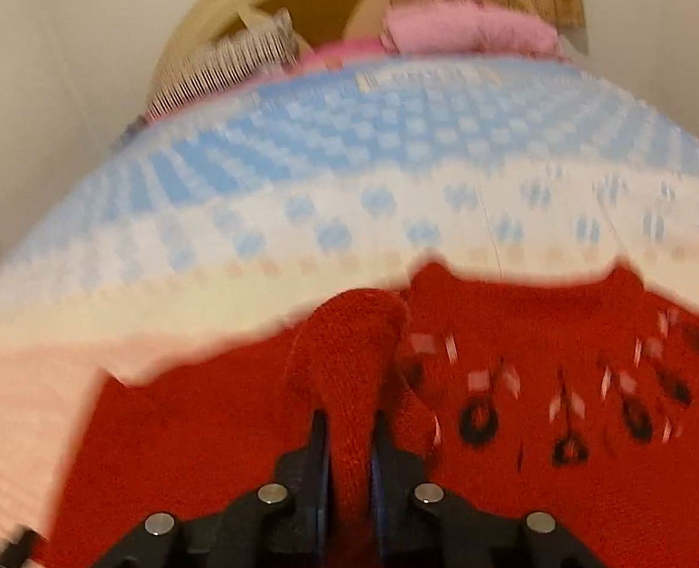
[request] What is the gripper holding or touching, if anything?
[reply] A fold of red knitted fabric
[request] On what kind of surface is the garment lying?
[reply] It is lying on a bed with a patterned cover in blue, white and pale tones.
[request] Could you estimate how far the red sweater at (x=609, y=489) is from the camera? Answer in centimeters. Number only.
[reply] 11.7
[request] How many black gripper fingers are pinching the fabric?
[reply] Two
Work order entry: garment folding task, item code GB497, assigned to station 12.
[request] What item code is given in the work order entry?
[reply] GB497
